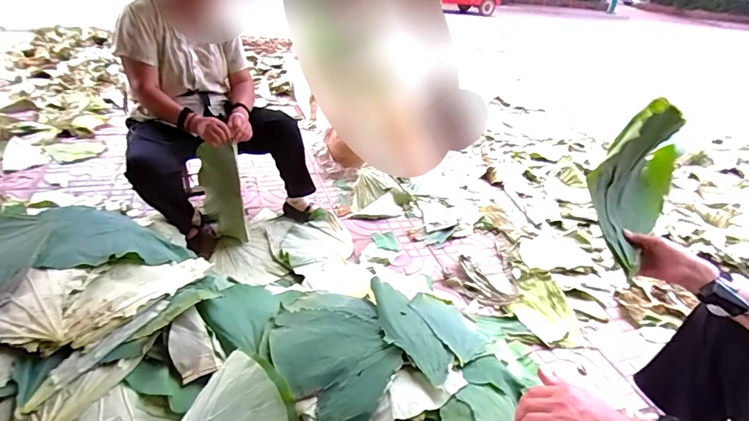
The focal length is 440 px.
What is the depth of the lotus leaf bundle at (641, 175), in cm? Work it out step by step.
Edges: (666, 99), (607, 246)
True size: about 29.8 cm
Size in the image = sqrt((666 - 607)^2 + (246 - 99)^2) = 158 px
Distance from the camera = focal length * true size / size in the image = 440 * 29.8 / 158 = 83.0 cm
